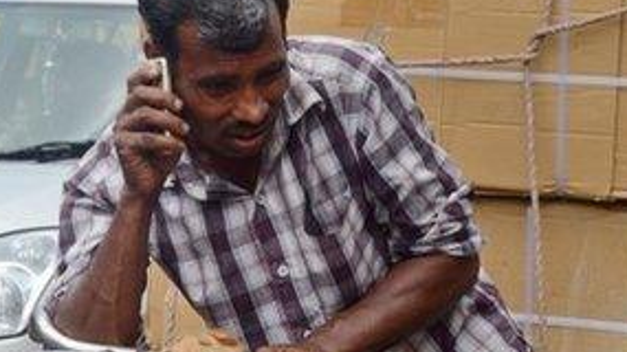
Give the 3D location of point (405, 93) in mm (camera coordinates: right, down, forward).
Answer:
(132, -118, 3021)

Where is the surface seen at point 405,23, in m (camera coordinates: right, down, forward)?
(0.18, -0.30, 4.14)

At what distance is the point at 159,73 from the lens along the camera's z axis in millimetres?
2697

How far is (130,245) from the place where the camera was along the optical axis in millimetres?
2779

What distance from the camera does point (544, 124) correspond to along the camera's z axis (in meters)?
4.06

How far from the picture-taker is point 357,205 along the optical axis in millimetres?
2971

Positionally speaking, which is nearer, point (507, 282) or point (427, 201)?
point (427, 201)

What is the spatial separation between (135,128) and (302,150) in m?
0.33

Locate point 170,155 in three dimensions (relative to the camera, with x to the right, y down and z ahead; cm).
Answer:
(-18, -3, 268)

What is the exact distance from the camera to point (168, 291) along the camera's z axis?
14.2 ft

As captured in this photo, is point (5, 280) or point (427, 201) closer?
point (427, 201)

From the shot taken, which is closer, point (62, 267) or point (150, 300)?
point (62, 267)

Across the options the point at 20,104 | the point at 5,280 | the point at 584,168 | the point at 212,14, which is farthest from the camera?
the point at 20,104

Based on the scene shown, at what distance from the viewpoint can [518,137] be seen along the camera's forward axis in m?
4.08

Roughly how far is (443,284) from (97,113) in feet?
12.5

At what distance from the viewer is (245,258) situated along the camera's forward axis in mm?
2968

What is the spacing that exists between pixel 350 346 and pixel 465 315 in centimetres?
33

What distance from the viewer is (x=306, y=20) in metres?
4.20

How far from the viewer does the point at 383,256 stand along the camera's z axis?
119 inches

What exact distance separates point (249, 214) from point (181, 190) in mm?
103

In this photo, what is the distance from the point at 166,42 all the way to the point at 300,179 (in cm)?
30

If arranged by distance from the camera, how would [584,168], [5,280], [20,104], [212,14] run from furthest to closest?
[20,104]
[5,280]
[584,168]
[212,14]

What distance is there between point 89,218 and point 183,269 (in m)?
0.15
